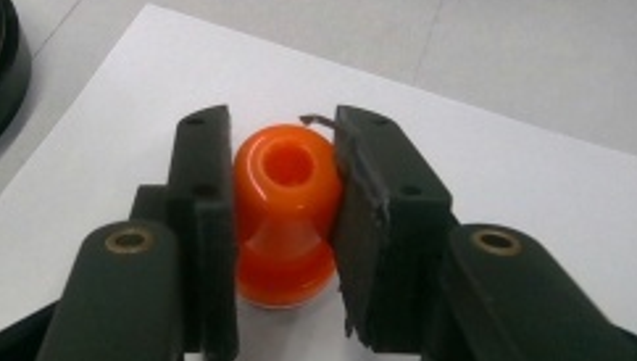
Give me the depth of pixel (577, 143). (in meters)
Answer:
0.144 m
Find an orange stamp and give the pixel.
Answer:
(288, 214)
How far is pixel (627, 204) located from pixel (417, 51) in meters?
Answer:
0.061 m
